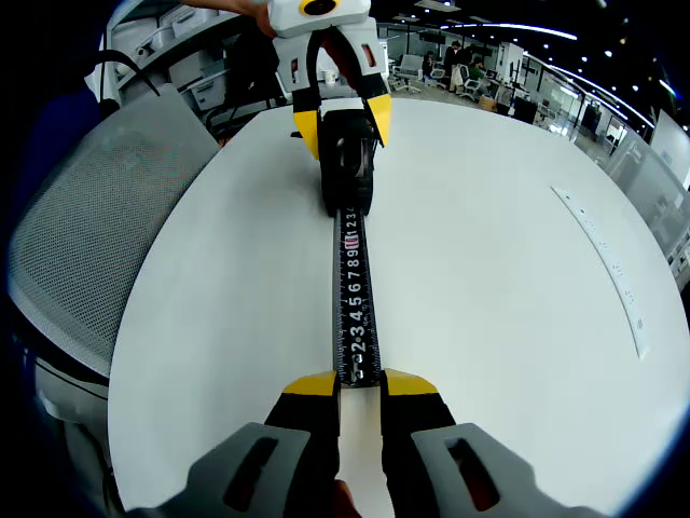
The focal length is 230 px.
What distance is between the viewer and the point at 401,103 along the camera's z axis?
0.462 m

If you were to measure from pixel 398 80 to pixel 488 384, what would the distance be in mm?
5225

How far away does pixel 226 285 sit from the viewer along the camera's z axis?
16.4cm

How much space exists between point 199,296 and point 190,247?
69 mm

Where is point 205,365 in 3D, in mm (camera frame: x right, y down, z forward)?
(-104, 70, 125)

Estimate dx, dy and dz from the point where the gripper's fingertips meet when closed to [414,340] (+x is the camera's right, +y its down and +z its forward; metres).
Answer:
(0.034, -0.015, 0.009)

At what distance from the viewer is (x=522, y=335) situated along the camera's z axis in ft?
0.419

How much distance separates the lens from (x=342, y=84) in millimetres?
878

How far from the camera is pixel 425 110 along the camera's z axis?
424 millimetres

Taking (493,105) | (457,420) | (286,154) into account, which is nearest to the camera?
(457,420)

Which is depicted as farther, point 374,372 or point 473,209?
point 473,209

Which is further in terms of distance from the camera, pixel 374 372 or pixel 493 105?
pixel 493 105

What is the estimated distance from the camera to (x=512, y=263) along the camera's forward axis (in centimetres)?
16.5

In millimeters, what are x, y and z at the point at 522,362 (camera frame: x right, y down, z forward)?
(117, 67, 116)

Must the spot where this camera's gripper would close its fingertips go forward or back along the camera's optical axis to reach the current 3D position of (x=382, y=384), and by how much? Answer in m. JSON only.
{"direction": "back", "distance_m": 0.030}

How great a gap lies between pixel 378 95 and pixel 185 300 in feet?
0.790

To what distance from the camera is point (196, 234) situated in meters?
0.203

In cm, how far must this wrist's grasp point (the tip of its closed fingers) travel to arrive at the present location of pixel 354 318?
3.2

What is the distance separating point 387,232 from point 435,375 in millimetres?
118

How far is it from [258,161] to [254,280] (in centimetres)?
21.3

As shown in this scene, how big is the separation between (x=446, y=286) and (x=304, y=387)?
0.119 m

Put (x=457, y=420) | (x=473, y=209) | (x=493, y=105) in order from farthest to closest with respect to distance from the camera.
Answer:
(x=493, y=105) > (x=473, y=209) > (x=457, y=420)

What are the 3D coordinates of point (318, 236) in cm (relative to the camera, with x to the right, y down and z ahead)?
(-3.0, -2.4, 19.0)

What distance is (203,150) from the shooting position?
1.064 ft

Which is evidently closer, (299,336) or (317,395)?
(317,395)

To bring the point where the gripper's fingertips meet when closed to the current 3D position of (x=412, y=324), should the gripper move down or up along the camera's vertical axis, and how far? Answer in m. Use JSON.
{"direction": "up", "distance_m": 0.024}

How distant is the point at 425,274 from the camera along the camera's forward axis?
163mm
